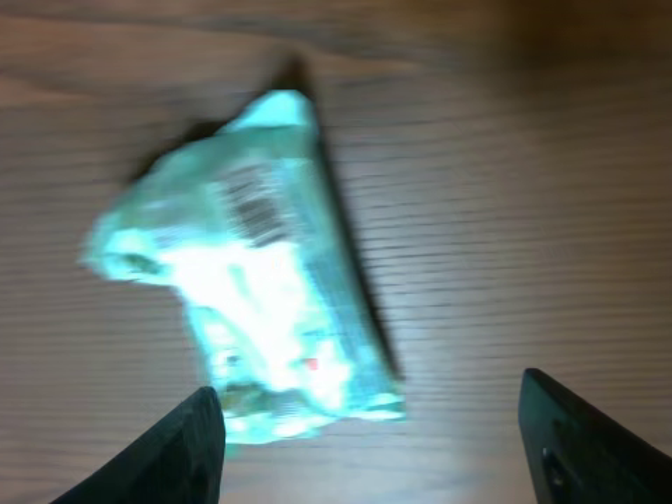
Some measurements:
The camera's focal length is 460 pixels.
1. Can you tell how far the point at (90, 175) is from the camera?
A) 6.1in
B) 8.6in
A
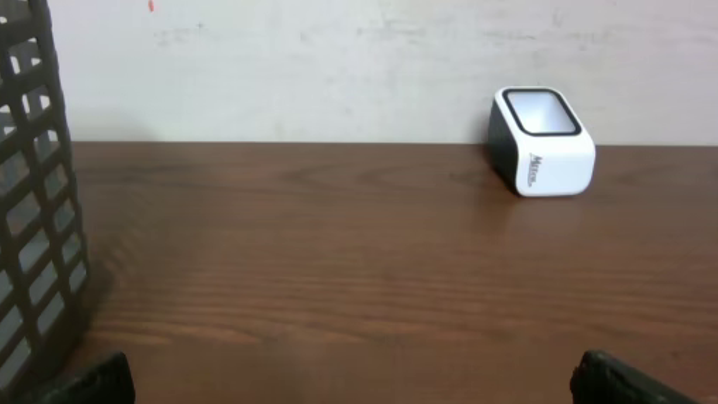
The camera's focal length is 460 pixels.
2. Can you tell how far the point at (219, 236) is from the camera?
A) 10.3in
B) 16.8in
B
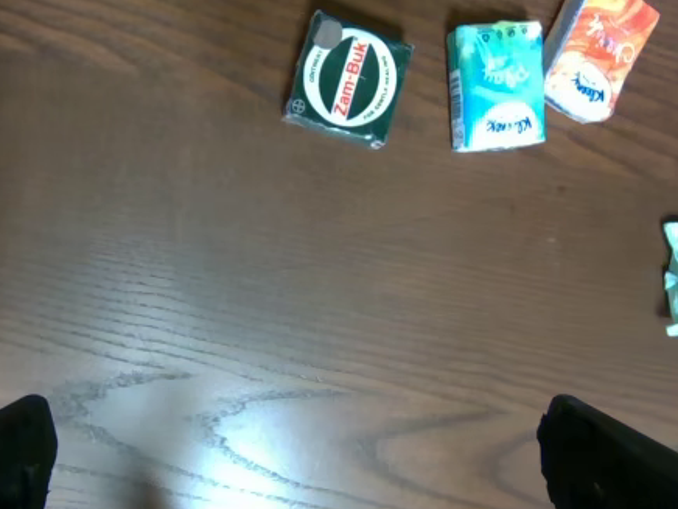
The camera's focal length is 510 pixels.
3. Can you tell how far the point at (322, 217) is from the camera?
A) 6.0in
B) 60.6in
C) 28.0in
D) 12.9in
D
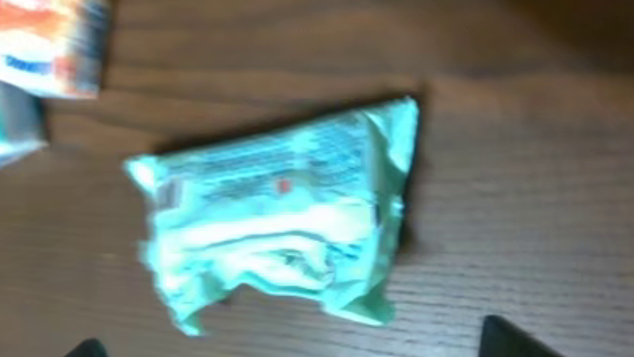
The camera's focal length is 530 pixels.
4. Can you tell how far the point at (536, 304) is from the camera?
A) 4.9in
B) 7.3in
B
